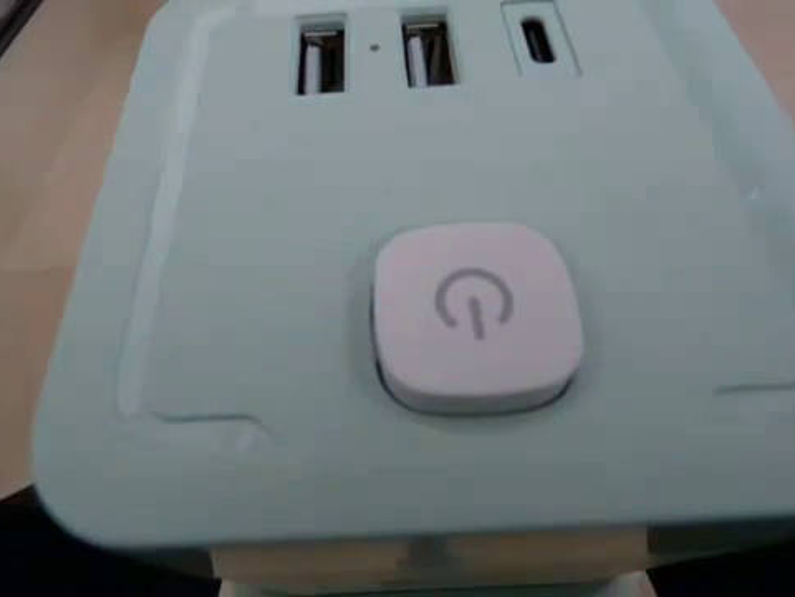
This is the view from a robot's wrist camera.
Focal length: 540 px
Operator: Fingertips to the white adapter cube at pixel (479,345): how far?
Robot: 2.3 inches
